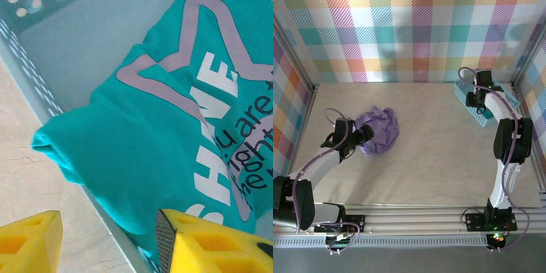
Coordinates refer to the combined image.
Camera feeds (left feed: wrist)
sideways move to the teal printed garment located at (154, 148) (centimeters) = 2.2 to the right
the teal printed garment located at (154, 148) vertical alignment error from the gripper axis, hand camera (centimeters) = 2.0 up
